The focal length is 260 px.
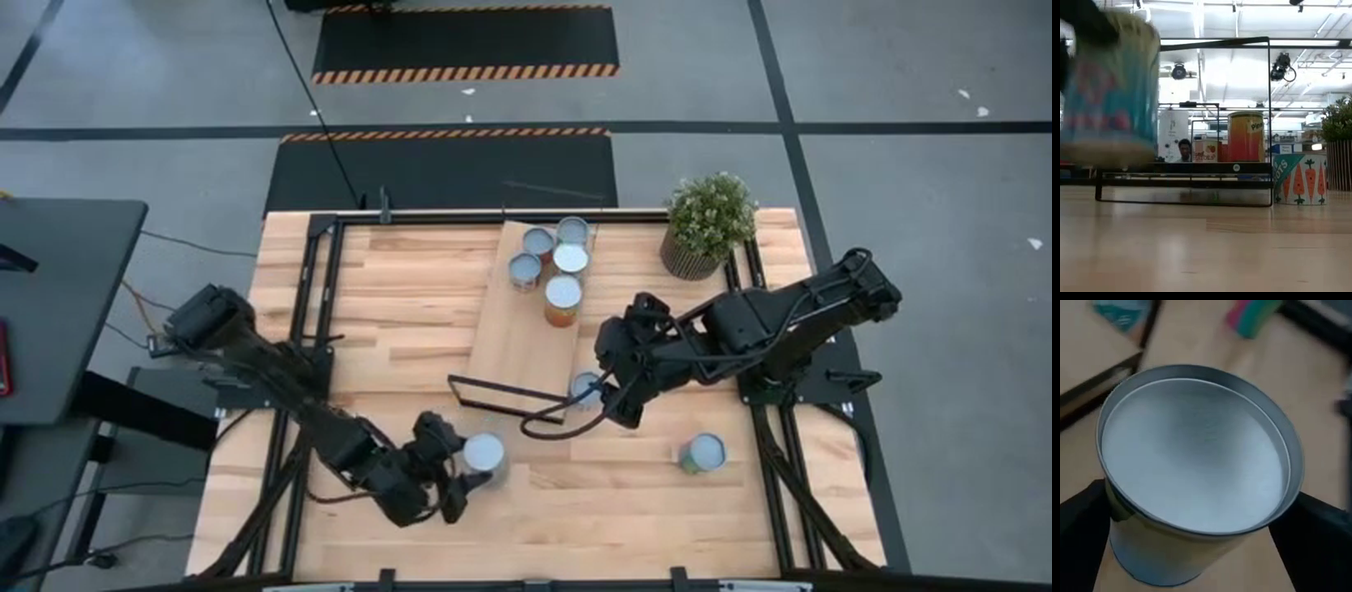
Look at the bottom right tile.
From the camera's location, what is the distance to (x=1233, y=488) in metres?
0.084

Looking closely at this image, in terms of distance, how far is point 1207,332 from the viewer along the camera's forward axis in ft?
1.275

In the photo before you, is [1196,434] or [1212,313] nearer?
[1196,434]

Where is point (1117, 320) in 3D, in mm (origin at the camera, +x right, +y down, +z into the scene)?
(-86, -122, 245)

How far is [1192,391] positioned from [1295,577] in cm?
7.1

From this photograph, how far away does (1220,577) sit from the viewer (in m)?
0.208

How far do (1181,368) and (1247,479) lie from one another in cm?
4.7

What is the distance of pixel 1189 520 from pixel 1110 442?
0.034 meters

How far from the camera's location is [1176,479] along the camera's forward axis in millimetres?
81

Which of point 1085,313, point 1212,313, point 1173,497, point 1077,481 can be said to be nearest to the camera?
point 1173,497

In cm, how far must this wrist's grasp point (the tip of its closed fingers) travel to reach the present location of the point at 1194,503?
3.2

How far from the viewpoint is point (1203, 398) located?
0.324 feet

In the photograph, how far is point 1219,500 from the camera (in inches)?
3.18

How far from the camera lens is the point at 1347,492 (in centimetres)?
33.6

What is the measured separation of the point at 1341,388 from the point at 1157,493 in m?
0.478

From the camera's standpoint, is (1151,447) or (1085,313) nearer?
(1151,447)

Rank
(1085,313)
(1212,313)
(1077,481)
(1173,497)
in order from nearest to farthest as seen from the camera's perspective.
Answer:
(1173,497) → (1077,481) → (1085,313) → (1212,313)

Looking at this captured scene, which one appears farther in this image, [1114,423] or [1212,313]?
[1212,313]

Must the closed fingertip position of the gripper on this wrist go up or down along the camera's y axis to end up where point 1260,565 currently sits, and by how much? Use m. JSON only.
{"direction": "down", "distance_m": 0.082}

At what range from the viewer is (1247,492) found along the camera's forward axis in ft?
0.276

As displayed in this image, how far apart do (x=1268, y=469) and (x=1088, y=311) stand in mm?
236

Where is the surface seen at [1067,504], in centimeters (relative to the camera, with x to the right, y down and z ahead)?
(-4.1, 1.8, 7.3)

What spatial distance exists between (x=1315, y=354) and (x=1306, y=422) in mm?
195

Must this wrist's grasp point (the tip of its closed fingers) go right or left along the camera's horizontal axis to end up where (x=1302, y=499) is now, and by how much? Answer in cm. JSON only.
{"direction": "right", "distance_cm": 3.7}

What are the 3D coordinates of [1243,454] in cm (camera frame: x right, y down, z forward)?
(1.2, 0.3, 9.1)

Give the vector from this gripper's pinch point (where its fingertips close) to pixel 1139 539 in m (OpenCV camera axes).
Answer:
(-0.017, 0.012, -0.021)

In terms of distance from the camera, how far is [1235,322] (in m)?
0.414
